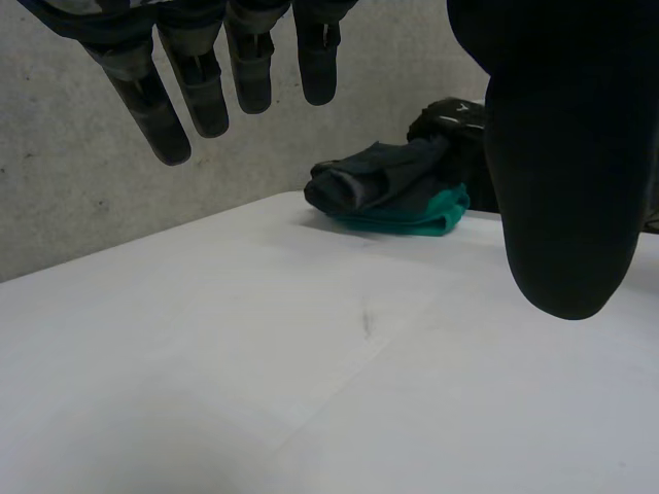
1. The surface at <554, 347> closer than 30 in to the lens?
Yes.
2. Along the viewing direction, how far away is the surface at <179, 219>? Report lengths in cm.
The camera is 78.3 cm from the surface at <179, 219>.
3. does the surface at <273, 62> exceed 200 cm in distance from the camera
No.
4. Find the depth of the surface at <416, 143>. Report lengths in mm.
The camera is 607 mm from the surface at <416, 143>.
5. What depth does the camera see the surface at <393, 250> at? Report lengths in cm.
It's 56.8 cm away.
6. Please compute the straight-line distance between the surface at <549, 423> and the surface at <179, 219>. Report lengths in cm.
Roughly 70.0 cm in a straight line.
